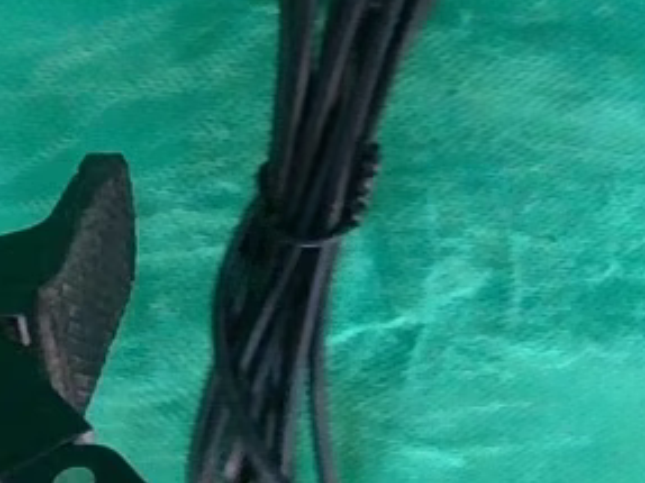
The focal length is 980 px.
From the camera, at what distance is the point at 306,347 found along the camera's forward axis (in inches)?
6.58

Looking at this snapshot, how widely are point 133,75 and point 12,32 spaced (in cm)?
1.9

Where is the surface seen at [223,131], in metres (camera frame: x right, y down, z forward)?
(-0.016, -0.018, 0.160)

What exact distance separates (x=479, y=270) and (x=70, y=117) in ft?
0.240

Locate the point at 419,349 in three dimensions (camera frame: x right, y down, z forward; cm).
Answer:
(1.7, 1.9, 17.6)

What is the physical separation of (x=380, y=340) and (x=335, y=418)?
17 millimetres

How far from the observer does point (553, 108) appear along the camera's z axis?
16.1 centimetres

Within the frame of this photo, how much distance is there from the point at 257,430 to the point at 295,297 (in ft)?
0.081

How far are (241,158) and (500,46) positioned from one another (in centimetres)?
4.6

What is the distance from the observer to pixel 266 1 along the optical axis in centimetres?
15.4

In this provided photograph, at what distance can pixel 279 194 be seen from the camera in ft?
0.519

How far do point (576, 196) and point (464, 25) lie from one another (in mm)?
36

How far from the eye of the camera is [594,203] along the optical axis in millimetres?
167

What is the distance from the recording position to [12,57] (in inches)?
6.01

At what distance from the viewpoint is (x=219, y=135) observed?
16.0 cm

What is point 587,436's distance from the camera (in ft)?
0.599

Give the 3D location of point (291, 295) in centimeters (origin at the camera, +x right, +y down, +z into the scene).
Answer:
(-0.5, 0.9, 16.4)

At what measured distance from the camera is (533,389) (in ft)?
0.587
